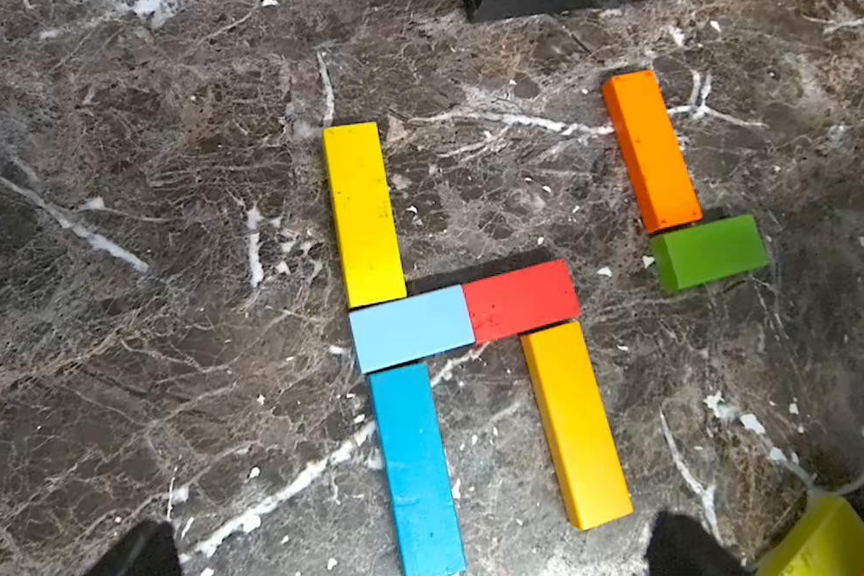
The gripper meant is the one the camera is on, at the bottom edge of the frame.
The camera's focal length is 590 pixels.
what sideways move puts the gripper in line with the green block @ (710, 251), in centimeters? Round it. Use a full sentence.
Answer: Taken left-right from the claw, the green block @ (710, 251) is located 17 centimeters right.
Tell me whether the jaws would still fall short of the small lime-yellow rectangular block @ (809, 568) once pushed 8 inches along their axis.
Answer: No.
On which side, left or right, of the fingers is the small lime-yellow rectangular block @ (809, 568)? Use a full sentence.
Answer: To center on the small lime-yellow rectangular block @ (809, 568), the arm must translate right.
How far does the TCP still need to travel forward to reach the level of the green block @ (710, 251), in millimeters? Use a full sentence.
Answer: The approach depth from the fingertips to the green block @ (710, 251) is about 224 millimeters.
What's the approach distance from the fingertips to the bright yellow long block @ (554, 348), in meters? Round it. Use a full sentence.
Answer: In the pointing direction, the distance still to close between the jaws and the bright yellow long block @ (554, 348) is 0.18 meters.
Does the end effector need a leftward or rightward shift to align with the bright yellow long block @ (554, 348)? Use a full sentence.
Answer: To grasp the bright yellow long block @ (554, 348), the jaws have to slide right.
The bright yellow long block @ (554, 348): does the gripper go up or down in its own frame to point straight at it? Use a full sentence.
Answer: In the end effector's frame, pointing straight at the bright yellow long block @ (554, 348) requires the gripper to move down.
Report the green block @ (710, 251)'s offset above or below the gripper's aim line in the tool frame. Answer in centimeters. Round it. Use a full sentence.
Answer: The gripper's vertical error to the green block @ (710, 251), expressed in its own frame, is 8 centimeters down.
